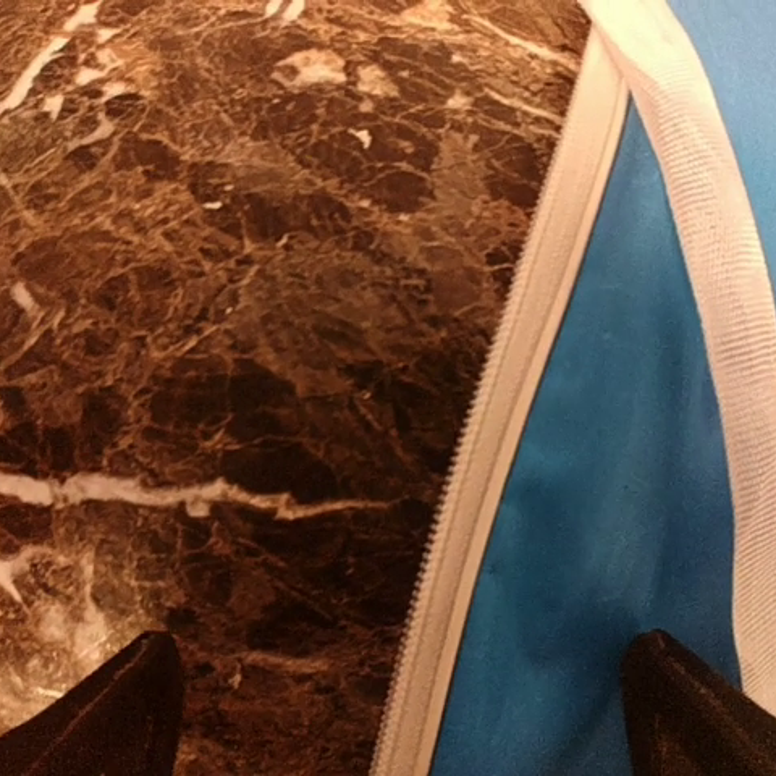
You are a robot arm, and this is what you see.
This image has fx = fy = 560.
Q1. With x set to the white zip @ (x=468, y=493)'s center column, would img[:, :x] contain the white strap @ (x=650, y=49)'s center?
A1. No.

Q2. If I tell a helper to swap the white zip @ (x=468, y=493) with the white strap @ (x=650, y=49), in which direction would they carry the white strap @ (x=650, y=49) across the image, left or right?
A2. Left.

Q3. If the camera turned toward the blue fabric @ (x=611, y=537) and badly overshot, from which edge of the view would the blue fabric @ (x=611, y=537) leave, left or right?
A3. Left.

